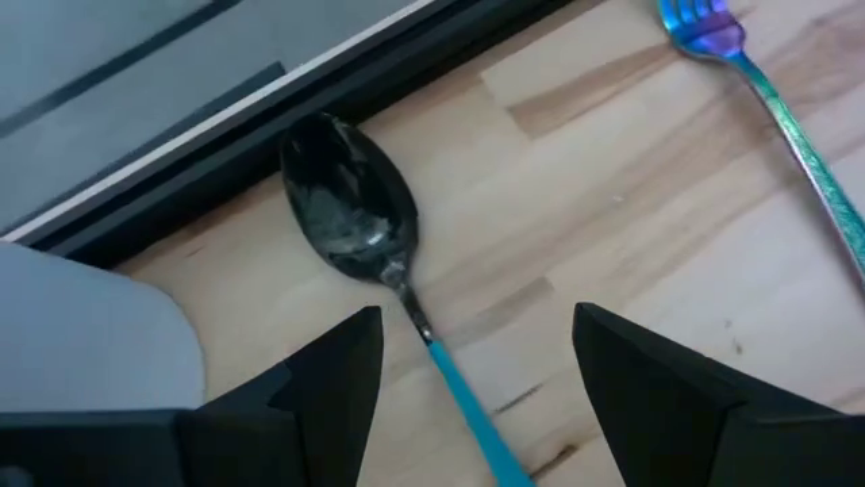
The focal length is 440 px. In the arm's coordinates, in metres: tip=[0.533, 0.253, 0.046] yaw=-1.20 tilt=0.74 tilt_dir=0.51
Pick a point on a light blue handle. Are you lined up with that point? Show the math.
Light blue handle: pixel (466, 406)
Spot straight below the gripper: (482, 349)
Error right in the image ~ -0.006 m
Error up in the image ~ -0.017 m
Image right, in the arm's axes = (cos(yaw), sin(yaw)) = (cos(-1.20), sin(-1.20)) = (0.362, -0.932)
Image up, in the arm's axes = (-sin(yaw), cos(yaw)) = (0.932, 0.362)
Move = error right * image right + error up * image up = -0.006 * (0.362, -0.932) + (-0.017) * (0.932, 0.362) = (-0.018, -0.001) m
New position = tip + move = (0.533, 0.253) + (-0.018, -0.001) = (0.515, 0.252) m
Length of the move = sqrt((-0.018)**2 + (-0.001)**2) = 0.018 m
Lined up (within 0.02 m)? 0.018 < 0.02, so yes
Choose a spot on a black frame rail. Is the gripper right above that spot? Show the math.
Black frame rail: pixel (203, 176)
Spot straight below the gripper: (482, 349)
Error right in the image ~ -0.110 m
Error up in the image ~ 0.071 m
Image right, in the arm's axes = (cos(yaw), sin(yaw)) = (cos(-1.20), sin(-1.20)) = (0.362, -0.932)
Image up, in the arm's axes = (-sin(yaw), cos(yaw)) = (0.932, 0.362)
Move = error right * image right + error up * image up = -0.110 * (0.362, -0.932) + 0.071 * (0.932, 0.362) = (0.026, 0.128) m
New position = tip + move = (0.533, 0.253) + (0.026, 0.128) = (0.559, 0.381) m
Length of the move = sqrt(0.026**2 + 0.128**2) = 0.131 m
Lined up (within 0.02 m)? 0.131 >= 0.02, so no
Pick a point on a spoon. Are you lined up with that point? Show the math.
Spoon: pixel (354, 214)
Spot straight below the gripper: (482, 349)
Error right in the image ~ -0.043 m
Error up in the image ~ 0.047 m
Image right, in the arm's axes = (cos(yaw), sin(yaw)) = (cos(-1.20), sin(-1.20)) = (0.362, -0.932)
Image up, in the arm's axes = (-sin(yaw), cos(yaw)) = (0.932, 0.362)
Move = error right * image right + error up * image up = -0.043 * (0.362, -0.932) + 0.047 * (0.932, 0.362) = (0.028, 0.057) m
New position = tip + move = (0.533, 0.253) + (0.028, 0.057) = (0.561, 0.310) m
Length of the move = sqrt(0.028**2 + 0.057**2) = 0.064 m
Lined up (within 0.02 m)? 0.064 >= 0.02, so no
